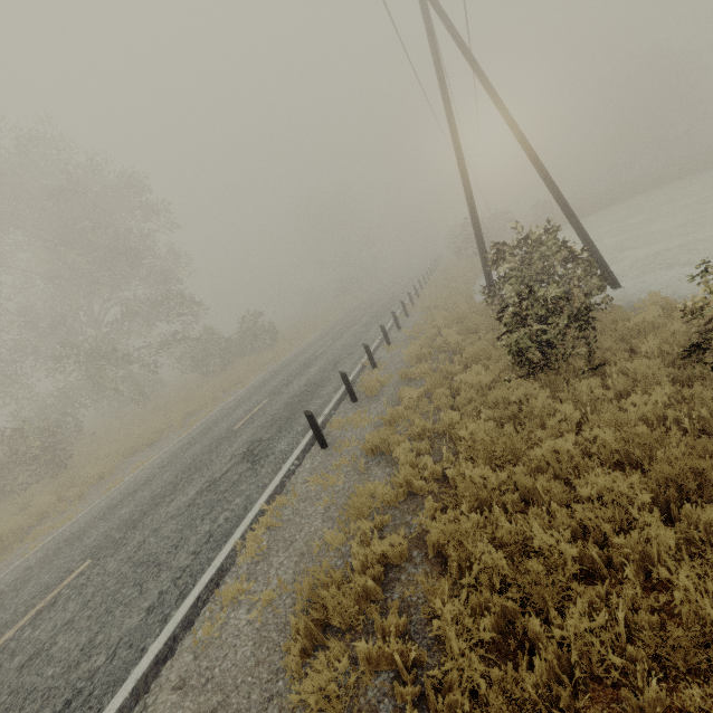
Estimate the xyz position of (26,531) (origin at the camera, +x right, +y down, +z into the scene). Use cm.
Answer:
(-1074, 569, 1162)

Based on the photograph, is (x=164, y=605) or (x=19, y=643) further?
(x=19, y=643)

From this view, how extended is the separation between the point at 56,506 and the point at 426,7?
1991 centimetres

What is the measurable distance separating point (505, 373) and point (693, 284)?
251 inches

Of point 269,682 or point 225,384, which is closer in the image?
point 269,682

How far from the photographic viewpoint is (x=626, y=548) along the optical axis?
366 centimetres

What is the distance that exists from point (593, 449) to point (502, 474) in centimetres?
132

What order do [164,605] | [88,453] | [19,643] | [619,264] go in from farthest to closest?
[88,453]
[619,264]
[19,643]
[164,605]

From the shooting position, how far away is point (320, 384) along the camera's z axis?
43.5ft

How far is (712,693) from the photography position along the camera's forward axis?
2534mm

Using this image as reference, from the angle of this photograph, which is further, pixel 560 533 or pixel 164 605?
pixel 164 605

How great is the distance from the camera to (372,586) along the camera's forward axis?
13.9 feet

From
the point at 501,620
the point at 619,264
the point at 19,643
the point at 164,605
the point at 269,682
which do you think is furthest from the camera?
the point at 619,264

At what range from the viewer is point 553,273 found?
33.0 feet

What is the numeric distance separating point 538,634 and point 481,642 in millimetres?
612

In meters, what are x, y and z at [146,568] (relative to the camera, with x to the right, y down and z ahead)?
(-3.77, 3.81, 6.44)

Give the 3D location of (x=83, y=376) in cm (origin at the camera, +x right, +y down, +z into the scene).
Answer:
(-1508, 109, 1973)

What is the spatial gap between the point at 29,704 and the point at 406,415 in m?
7.31

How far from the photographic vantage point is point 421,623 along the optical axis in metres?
3.93

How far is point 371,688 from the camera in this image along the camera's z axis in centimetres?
347

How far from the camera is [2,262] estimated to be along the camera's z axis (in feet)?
74.1

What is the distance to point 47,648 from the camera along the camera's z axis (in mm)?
5416

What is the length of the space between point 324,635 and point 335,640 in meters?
0.24
